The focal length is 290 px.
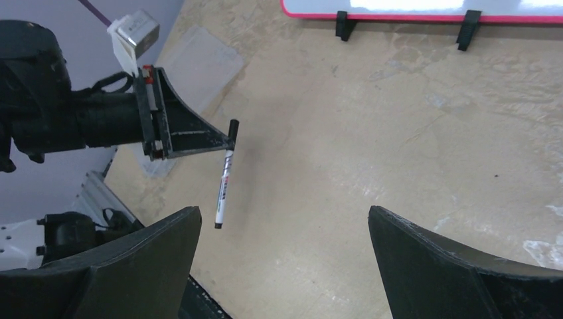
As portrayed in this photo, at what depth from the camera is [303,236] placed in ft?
1.194

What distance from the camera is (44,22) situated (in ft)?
1.823

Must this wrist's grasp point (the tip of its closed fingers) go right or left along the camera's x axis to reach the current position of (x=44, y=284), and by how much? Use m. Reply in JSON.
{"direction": "left", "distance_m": 0.043}

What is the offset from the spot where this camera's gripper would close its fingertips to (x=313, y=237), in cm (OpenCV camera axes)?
(3.4, 6.5, 20.8)

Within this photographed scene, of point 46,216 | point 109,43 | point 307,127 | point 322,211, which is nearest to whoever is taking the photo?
point 322,211

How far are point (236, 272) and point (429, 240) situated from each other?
1.179 ft

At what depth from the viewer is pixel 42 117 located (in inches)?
10.25

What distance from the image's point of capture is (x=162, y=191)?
54.5cm

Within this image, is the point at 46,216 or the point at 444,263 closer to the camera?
the point at 444,263

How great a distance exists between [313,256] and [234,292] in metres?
0.135

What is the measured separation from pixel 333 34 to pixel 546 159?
0.959 ft

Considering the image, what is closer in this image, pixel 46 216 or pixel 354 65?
pixel 354 65

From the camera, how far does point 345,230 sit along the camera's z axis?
336 millimetres

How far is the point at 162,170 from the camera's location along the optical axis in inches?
21.01

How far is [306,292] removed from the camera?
1.129 ft

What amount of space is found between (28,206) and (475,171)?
2.802 feet

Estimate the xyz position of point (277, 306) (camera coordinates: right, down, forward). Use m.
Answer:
(-0.011, 0.179, 0.360)

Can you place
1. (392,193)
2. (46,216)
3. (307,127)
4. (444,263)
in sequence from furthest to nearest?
(46,216)
(307,127)
(392,193)
(444,263)

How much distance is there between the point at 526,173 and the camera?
25.8cm

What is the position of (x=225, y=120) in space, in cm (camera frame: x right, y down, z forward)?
(-10.5, -7.3, 49.5)

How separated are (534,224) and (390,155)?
14.1cm

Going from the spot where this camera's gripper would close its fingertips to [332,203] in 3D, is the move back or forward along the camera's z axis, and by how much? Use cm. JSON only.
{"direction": "forward", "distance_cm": 20.5}

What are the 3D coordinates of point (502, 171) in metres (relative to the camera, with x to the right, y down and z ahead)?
(0.203, 0.007, 0.267)

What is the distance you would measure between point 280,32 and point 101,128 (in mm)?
313

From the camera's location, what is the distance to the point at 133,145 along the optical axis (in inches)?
25.26

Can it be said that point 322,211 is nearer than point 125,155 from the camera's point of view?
Yes

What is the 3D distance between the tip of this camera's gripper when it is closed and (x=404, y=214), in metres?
0.204
